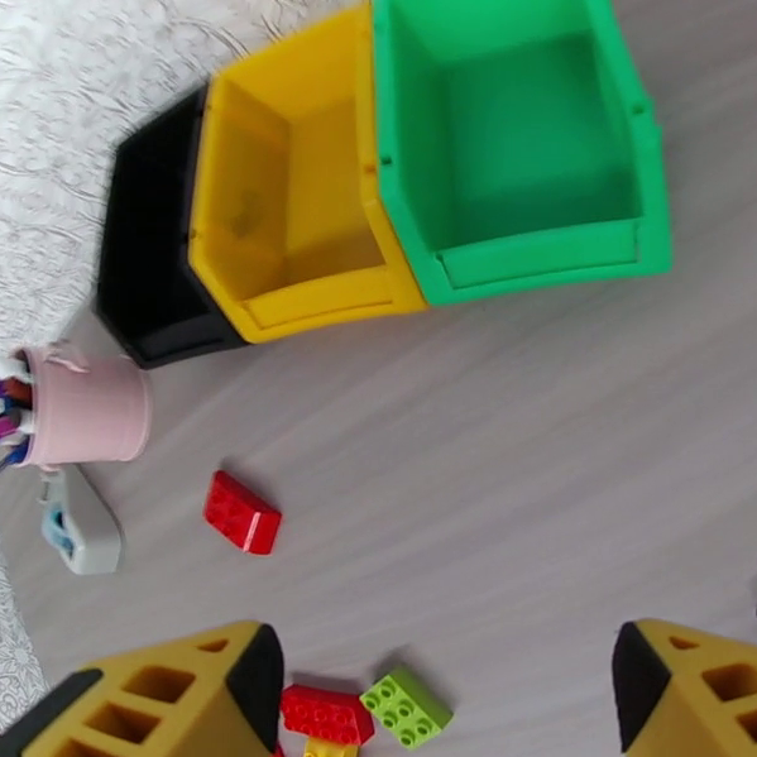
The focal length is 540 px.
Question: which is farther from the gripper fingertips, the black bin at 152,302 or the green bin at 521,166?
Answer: the black bin

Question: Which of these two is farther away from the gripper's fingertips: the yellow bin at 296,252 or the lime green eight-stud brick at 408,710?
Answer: the yellow bin

